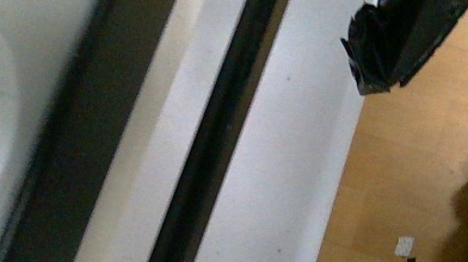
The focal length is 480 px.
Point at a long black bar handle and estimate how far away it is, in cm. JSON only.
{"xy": [235, 64], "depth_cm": 11.1}
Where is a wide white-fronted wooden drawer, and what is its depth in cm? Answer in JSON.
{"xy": [266, 244], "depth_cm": 25.9}
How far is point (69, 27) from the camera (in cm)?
8.7
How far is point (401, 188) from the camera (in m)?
0.974
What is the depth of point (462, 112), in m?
0.974
